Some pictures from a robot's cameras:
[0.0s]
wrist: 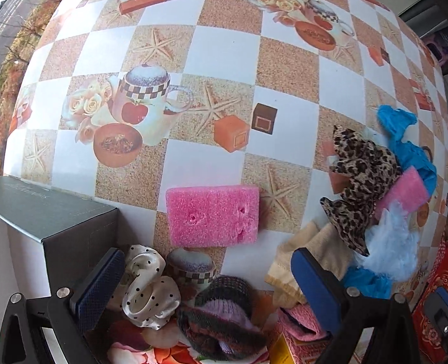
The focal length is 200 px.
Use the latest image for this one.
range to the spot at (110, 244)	14.1 cm.
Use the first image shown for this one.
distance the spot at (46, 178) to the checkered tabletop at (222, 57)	21.9 cm.
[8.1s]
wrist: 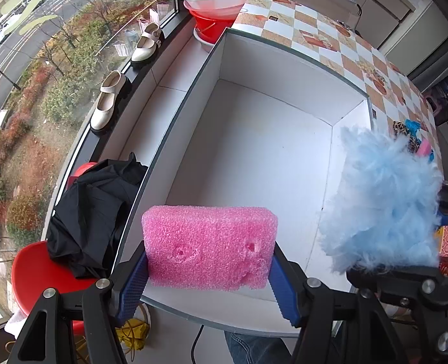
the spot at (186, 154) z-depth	23.8 cm.
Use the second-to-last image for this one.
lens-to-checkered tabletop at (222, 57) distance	15.9 cm.
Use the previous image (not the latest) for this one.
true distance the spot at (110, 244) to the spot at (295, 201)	16.7 cm.
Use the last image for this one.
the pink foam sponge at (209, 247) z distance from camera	9.4 cm.
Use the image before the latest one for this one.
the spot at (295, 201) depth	17.0 cm.
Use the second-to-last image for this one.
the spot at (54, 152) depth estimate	14.8 cm.
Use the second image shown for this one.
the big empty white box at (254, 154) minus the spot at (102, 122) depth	-31.3 cm.
